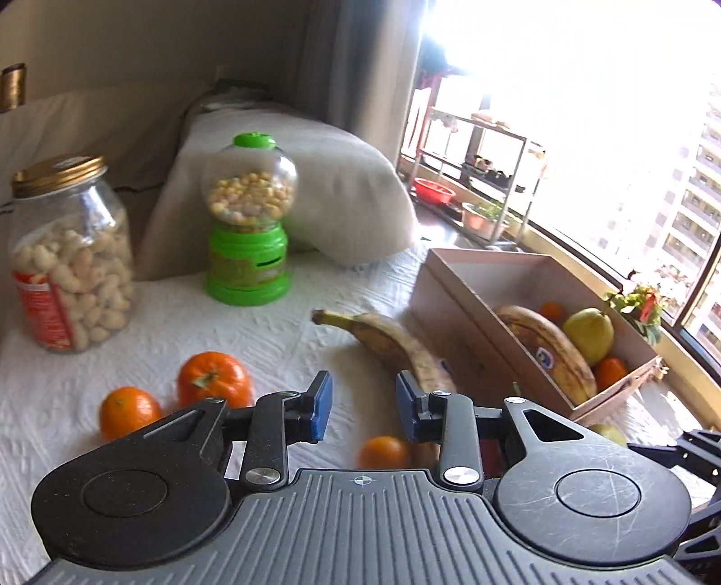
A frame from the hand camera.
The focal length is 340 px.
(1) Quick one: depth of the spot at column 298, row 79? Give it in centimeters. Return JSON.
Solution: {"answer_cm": 67.4}
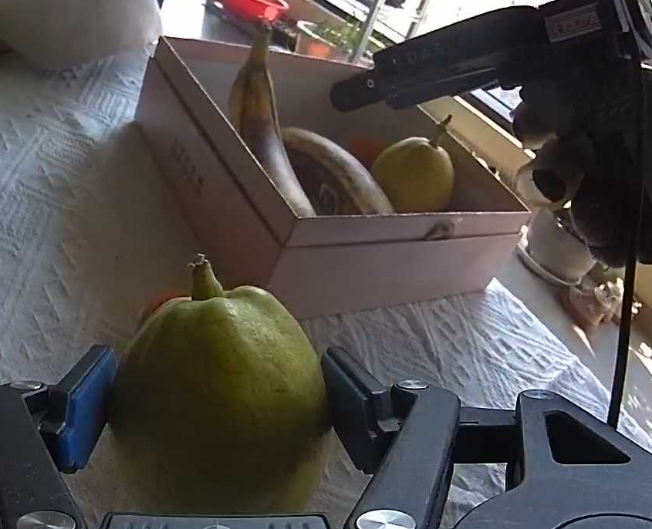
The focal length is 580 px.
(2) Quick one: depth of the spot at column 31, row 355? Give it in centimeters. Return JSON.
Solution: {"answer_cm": 21.4}
